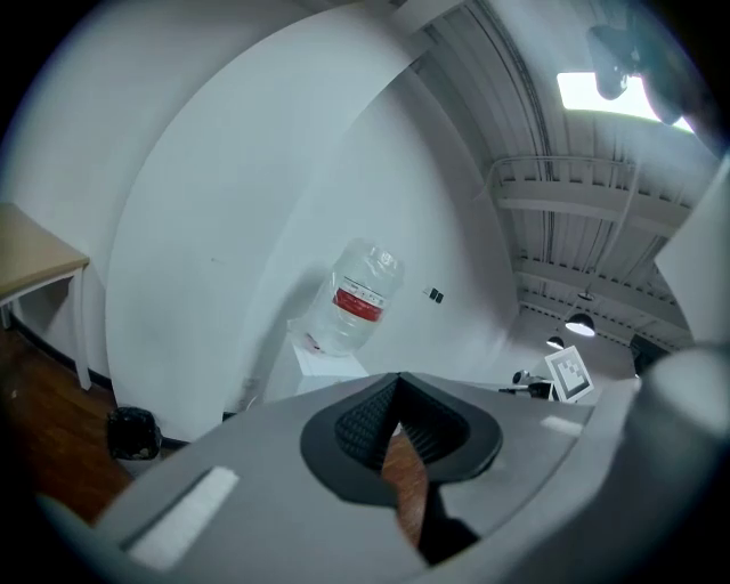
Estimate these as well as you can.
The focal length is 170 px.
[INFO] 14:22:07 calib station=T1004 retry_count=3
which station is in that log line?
Station T1004
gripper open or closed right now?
It looks partly open, with a gap between the fingers that narrows to where the tips meet.
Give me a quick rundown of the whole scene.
Wide fisheye view of an indoor room with white walls, a dark wood-look floor and a high ceiling with exposed beams. A water jug sits on a white stand near the middle, with part of a wood-topped table at the left and a small bin lined with a black bag on the floor. Pendant lamps and a black-and-white marker panel are off to the right, and dark gripper fingers are in the foreground.
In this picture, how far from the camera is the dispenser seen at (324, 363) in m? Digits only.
0.60
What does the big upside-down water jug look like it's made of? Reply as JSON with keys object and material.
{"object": "water jug", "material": "clear plastic"}
